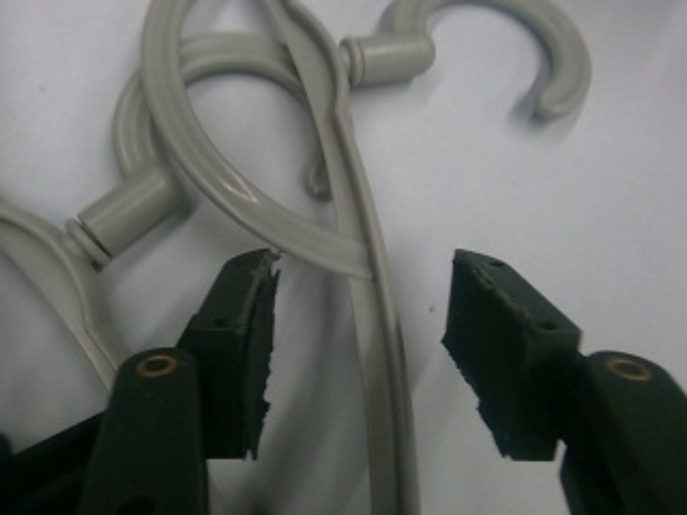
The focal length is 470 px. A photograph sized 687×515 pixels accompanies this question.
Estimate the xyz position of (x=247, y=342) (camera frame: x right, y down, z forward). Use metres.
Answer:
(-0.015, 0.013, 0.072)

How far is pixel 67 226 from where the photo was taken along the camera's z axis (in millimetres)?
109

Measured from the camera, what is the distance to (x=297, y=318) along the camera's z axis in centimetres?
12.0

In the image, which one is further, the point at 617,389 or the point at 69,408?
the point at 69,408

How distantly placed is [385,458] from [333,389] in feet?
0.066

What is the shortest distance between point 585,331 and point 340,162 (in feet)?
0.264

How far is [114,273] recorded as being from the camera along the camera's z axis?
0.383 ft

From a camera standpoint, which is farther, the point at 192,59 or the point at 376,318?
the point at 192,59

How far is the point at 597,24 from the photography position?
0.163 metres

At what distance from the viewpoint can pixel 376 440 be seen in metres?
0.106

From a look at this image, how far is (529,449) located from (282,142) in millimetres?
99

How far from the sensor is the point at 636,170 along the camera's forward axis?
0.146 metres

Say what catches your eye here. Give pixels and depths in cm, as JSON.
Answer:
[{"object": "hook", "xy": [123, 209], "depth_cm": 11.2}]

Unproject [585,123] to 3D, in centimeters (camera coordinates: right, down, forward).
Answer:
(7.6, -4.2, 15.0)

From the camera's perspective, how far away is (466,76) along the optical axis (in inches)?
5.89

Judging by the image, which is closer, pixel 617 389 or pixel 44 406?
pixel 617 389

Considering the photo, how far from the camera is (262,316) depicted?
0.084m

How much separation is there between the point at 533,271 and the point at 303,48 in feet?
0.294
